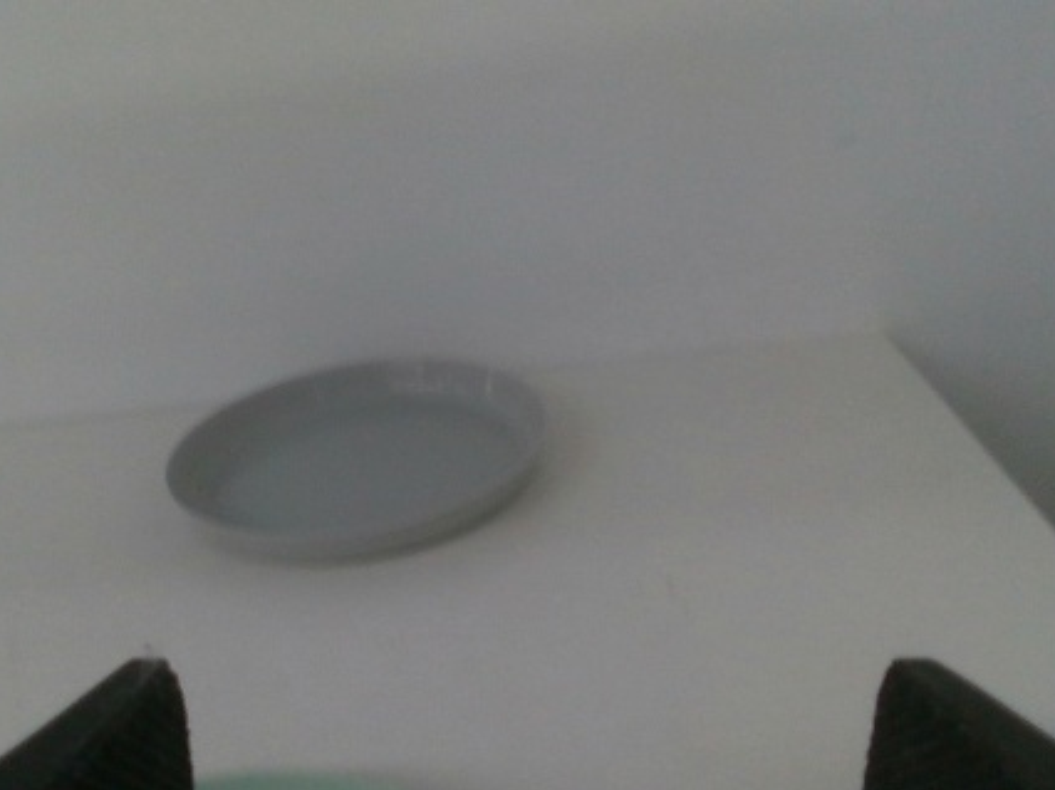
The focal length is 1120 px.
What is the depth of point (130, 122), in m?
0.60
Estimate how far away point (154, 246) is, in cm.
62.7
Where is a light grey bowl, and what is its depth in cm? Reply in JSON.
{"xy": [372, 454], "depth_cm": 56.7}
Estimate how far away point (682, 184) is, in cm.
61.6
